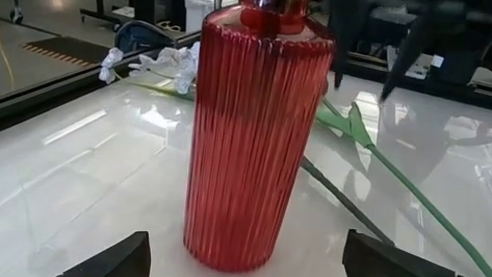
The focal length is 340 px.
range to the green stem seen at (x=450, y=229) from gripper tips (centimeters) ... 18.4
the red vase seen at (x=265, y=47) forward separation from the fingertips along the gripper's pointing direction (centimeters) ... 2.5
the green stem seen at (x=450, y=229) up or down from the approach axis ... down
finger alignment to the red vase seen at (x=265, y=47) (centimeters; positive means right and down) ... (0.5, -6.1)
